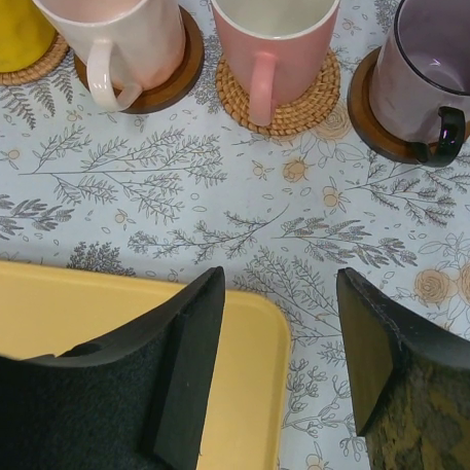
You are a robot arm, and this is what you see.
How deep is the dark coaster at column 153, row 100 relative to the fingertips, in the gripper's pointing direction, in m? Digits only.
0.210

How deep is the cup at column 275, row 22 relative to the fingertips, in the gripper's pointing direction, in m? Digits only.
0.236

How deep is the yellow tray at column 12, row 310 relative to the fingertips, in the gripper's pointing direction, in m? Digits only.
0.064

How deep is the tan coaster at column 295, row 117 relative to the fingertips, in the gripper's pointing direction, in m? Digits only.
0.203

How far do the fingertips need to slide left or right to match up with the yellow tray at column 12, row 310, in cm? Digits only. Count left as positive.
+20.4

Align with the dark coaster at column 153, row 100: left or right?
left

